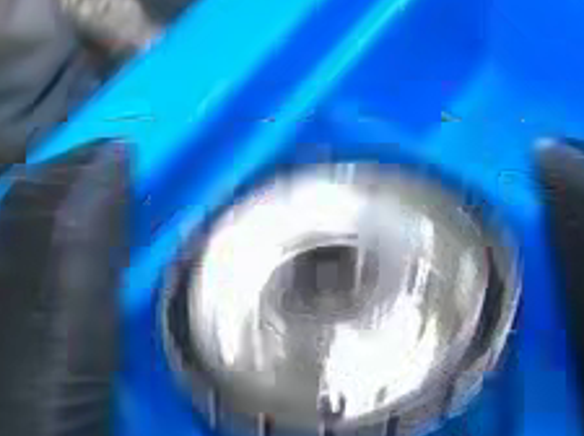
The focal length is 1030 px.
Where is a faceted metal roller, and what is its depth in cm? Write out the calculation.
Position in the image: (341, 307)
Endpoints: (164, 347), (509, 354)
Apparent span = √((509 - 164)² + (354 - 347)²) = 345 px
Physical span ≈ 3.2 cm
Depth = focal length · physical span / apparent span = 1030 · 3.2 / 345 = 9.6 cm
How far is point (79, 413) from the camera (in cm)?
7.3
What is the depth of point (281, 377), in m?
0.093
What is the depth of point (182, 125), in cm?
12.7
